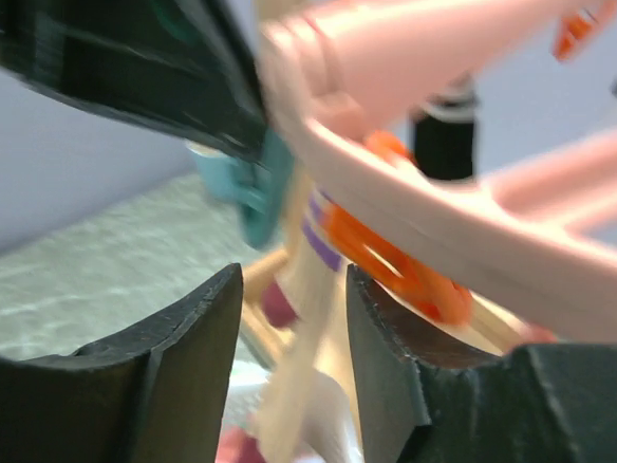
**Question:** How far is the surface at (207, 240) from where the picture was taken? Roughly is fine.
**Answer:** 64 centimeters.

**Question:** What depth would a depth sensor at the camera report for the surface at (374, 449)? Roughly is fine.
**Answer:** 9 centimeters.

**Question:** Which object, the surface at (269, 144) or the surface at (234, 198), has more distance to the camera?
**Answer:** The surface at (234, 198).

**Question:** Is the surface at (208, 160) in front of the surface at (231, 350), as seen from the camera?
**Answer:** No.

